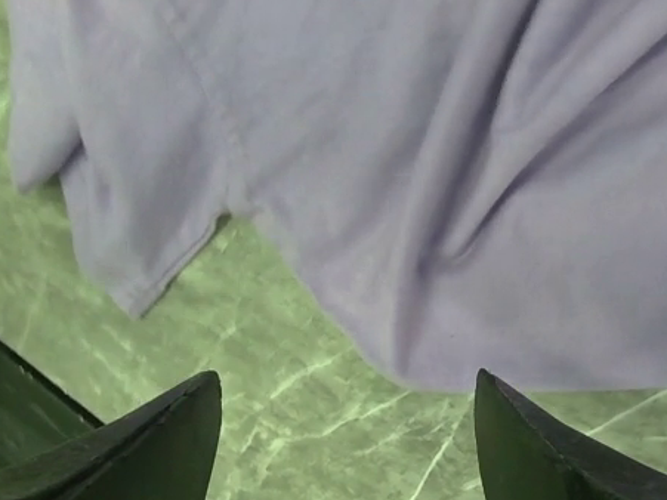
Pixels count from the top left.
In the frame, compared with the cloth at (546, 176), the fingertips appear lower.
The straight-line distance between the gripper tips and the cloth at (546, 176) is 11.2 centimetres.
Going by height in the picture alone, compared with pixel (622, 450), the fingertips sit higher.
